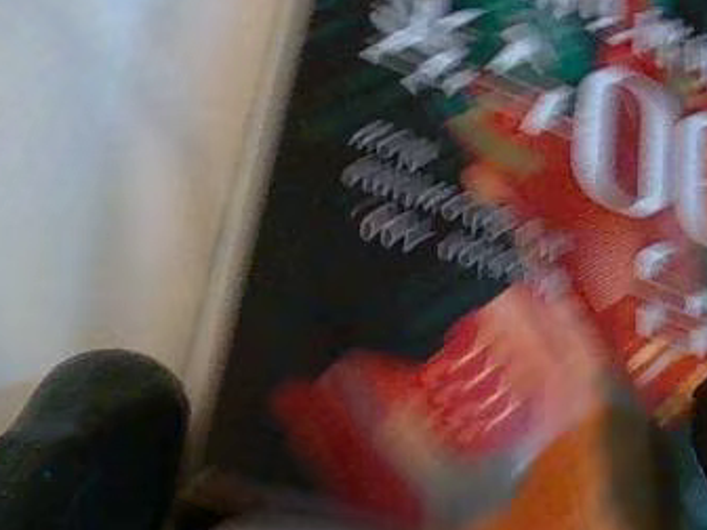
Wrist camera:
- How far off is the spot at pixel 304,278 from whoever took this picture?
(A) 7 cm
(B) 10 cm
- B
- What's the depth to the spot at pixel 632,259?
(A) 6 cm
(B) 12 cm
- B
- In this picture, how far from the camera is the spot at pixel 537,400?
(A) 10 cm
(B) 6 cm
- A
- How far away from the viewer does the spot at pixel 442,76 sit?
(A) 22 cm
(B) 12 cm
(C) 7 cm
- B
